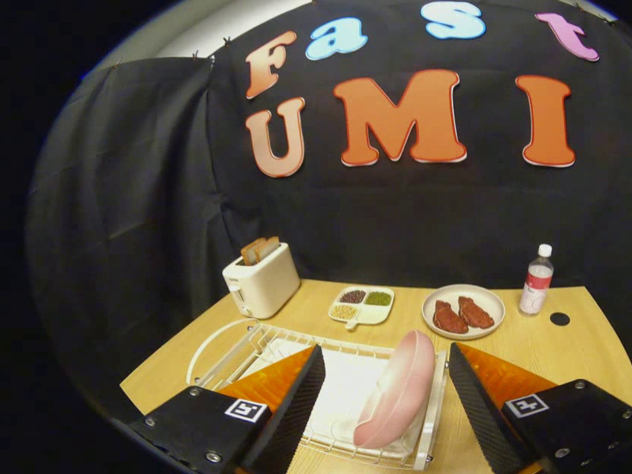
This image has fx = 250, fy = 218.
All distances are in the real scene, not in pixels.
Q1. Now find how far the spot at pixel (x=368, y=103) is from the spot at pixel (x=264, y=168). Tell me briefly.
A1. Estimated: 444 mm.

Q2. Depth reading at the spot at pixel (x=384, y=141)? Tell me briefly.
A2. Close to 595 mm.

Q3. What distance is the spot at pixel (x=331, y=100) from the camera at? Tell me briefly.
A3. Maybe 628 mm.

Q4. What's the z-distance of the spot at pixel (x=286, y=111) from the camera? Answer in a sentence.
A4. Its depth is about 722 mm.

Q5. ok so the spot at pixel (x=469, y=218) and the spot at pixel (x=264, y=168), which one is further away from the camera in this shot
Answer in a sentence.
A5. The spot at pixel (x=264, y=168) is deeper.

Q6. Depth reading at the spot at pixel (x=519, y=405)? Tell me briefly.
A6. Depth: 46 mm.

